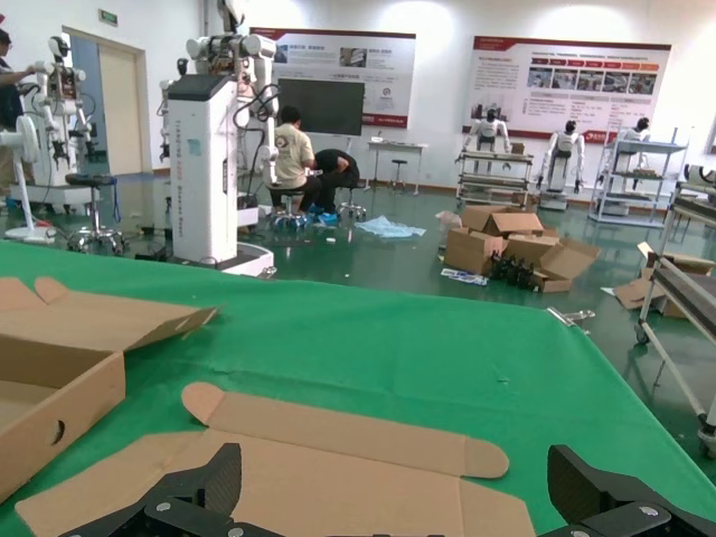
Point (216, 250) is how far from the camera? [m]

The z-distance from the camera to point (216, 250) is 2.37 m.

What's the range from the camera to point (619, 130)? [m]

Seen from the camera, point (619, 130) lies at a depth of 5.83 m.

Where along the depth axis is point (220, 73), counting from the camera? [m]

Point (220, 73) sits 2.33 m from the camera.

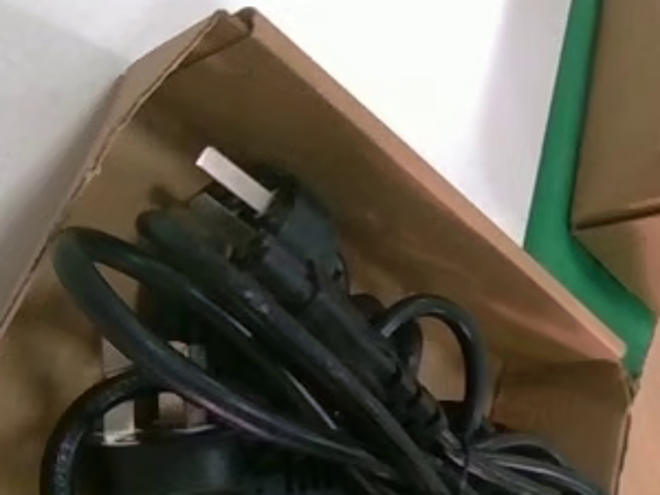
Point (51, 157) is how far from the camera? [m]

The z-distance from the camera to point (51, 157) is 0.22 m.

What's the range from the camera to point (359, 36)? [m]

Seen from the camera, point (359, 36) lies at a depth of 0.31 m.

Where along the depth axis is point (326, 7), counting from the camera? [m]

Point (326, 7) sits 0.30 m from the camera.

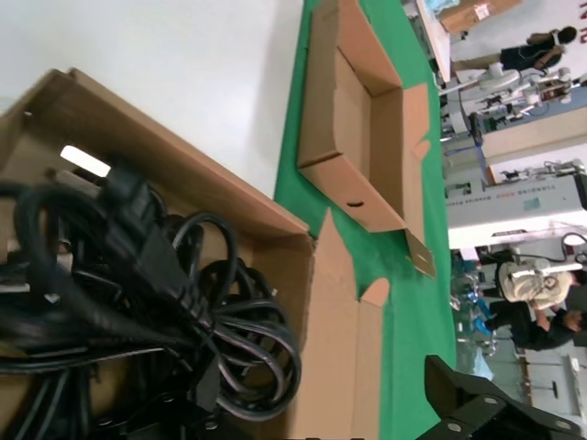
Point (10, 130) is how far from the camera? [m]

The z-distance from the camera to point (10, 130) is 0.16 m.

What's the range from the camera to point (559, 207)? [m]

Seen from the camera, point (559, 207) lies at a depth of 1.93 m.

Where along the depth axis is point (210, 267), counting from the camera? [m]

Point (210, 267) sits 0.24 m from the camera.

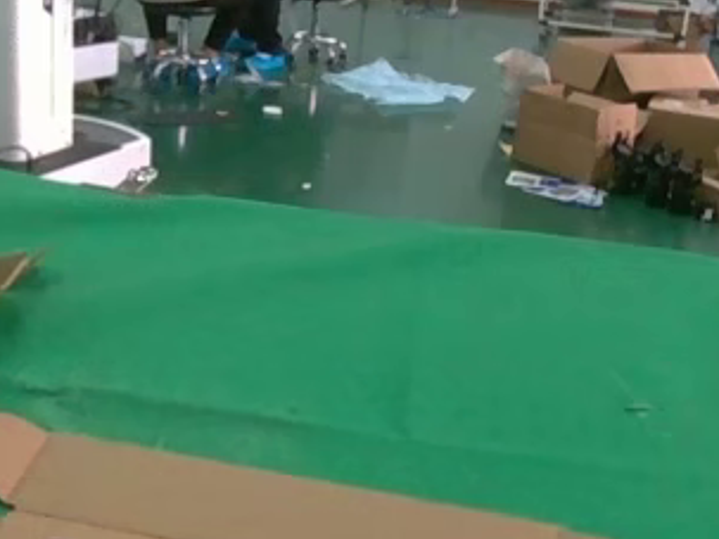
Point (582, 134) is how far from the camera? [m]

The z-distance from the camera to point (582, 134) is 3.30 m.

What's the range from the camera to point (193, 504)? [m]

Seen from the camera, point (193, 504) lies at a depth of 0.43 m.

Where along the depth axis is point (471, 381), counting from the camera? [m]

Point (471, 381) sits 0.55 m from the camera.

